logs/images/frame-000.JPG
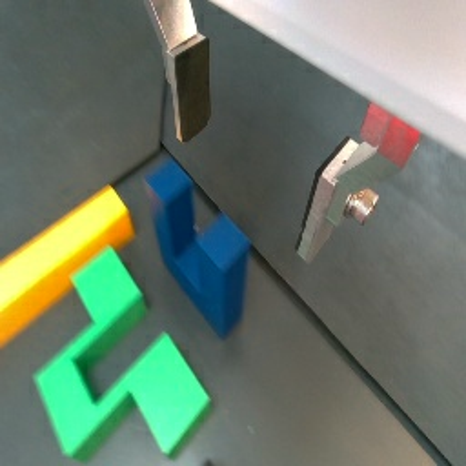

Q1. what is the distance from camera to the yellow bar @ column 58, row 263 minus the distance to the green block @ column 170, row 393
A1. Approximately 50 mm.

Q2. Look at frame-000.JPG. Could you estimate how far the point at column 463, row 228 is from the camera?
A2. The camera is 236 mm from the point at column 463, row 228.

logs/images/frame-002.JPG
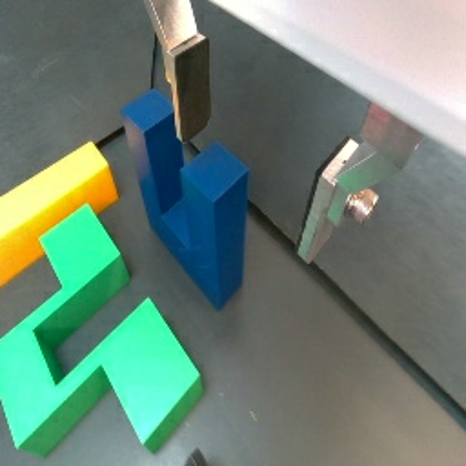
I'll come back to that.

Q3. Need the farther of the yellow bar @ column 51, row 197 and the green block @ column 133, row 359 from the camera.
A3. I'd go with the yellow bar.

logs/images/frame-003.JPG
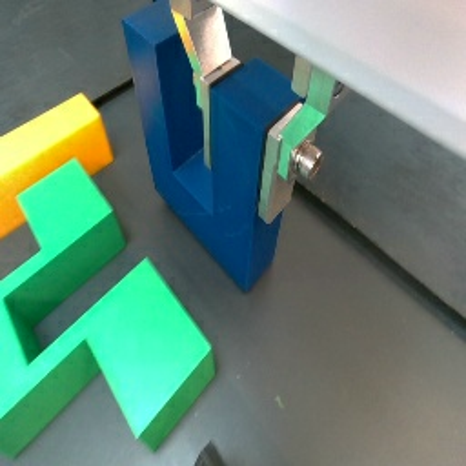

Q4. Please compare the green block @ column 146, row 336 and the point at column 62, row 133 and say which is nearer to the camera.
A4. It looks like the green block @ column 146, row 336 is nearer.

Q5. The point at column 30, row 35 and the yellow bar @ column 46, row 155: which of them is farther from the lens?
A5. That's the point at column 30, row 35.

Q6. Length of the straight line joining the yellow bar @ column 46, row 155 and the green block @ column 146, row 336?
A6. About 148 mm apart.

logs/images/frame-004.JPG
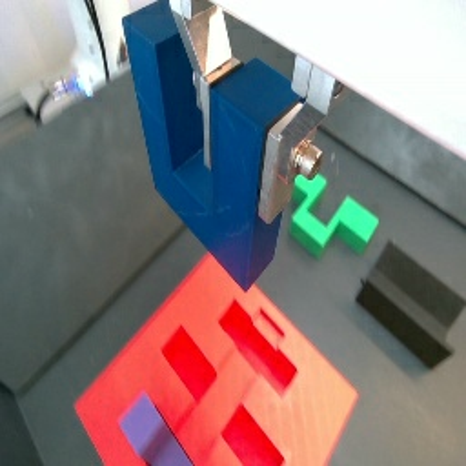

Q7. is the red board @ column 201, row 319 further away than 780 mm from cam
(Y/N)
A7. N

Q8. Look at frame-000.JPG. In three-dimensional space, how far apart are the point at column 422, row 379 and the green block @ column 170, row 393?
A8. Roughly 218 mm in a straight line.

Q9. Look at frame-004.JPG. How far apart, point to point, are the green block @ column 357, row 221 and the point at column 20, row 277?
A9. Best guess: 498 mm.

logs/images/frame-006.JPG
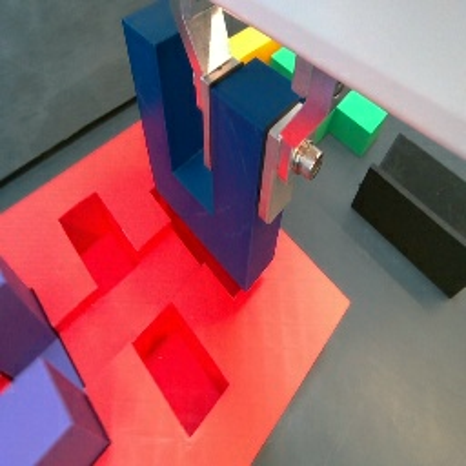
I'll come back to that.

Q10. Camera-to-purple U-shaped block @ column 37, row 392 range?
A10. Depth: 124 mm.

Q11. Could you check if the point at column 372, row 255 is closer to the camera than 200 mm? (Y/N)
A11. N

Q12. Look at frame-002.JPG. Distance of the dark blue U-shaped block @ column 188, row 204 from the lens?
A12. 190 mm, roughly.

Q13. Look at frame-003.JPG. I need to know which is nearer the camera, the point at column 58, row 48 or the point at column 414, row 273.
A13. The point at column 414, row 273 is the nearer one.

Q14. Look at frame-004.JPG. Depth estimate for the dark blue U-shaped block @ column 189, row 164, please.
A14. That's 205 mm.

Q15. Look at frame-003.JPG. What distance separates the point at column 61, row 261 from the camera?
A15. Depth: 180 mm.

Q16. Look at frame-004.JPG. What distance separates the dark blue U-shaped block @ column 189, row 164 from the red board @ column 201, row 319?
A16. ~201 mm

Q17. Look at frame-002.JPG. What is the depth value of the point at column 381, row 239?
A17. Approximately 225 mm.

